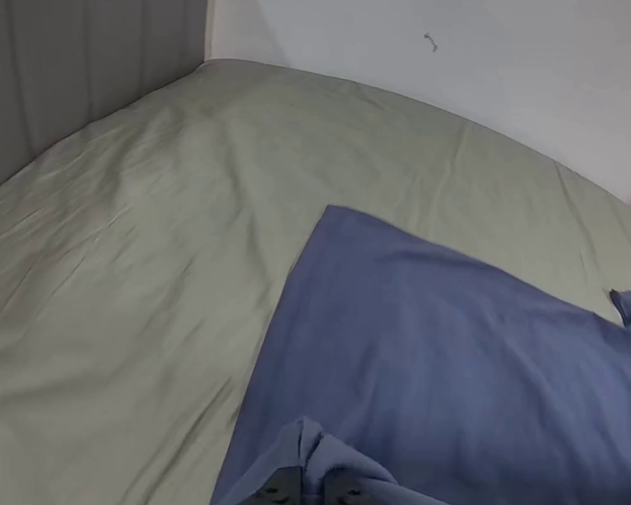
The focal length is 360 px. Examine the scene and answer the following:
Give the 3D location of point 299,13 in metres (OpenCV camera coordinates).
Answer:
(-0.040, -0.656, 0.843)

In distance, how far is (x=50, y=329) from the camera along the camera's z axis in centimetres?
24.1

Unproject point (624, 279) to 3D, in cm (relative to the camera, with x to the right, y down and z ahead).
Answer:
(56.1, 2.0, 49.1)

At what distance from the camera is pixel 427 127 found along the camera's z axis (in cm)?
74.0

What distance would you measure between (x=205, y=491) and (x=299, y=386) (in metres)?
0.10

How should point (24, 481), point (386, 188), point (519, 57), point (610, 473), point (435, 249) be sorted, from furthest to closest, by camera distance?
point (519, 57), point (386, 188), point (435, 249), point (610, 473), point (24, 481)

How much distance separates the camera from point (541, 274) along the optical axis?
1.391 ft

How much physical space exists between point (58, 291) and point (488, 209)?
568 millimetres

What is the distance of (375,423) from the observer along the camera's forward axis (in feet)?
0.77

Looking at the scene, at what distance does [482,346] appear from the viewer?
0.31 meters

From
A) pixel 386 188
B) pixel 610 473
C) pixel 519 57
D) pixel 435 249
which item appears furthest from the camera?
pixel 519 57

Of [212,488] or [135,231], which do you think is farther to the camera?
[135,231]

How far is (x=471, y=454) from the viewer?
22.6 centimetres

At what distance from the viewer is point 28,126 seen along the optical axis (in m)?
0.41

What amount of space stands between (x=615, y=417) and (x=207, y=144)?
63.2 centimetres

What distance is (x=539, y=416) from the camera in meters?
0.26

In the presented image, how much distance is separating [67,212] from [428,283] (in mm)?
411

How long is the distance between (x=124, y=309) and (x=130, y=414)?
3.76 inches

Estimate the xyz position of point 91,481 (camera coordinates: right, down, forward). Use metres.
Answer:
(-0.147, 0.141, 0.166)

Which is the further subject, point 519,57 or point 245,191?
point 519,57

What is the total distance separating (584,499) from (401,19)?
102.0 cm

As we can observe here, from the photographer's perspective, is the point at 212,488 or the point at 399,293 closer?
the point at 212,488

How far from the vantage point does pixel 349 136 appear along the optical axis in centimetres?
59.9
